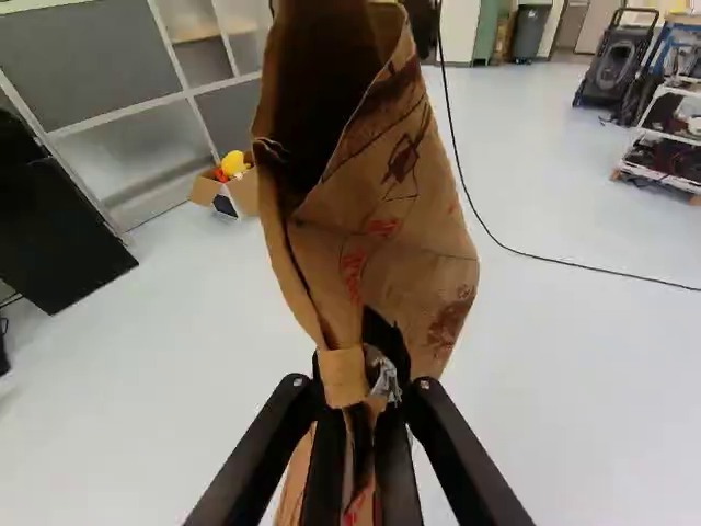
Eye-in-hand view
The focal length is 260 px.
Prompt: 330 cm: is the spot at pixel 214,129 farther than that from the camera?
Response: No

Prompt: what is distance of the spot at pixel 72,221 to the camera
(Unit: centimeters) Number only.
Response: 133.2

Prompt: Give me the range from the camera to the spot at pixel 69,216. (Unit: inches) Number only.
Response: 51.6

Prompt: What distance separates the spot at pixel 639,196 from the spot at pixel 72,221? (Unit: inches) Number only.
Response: 138.1

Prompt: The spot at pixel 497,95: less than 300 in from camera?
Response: Yes

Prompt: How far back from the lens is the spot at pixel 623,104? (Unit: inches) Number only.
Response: 111.9

